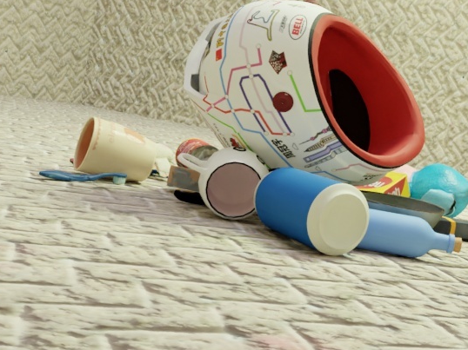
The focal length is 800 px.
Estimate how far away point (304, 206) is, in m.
0.869
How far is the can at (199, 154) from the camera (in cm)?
138.6
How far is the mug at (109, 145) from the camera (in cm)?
119.7
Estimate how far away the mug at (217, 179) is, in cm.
100.2
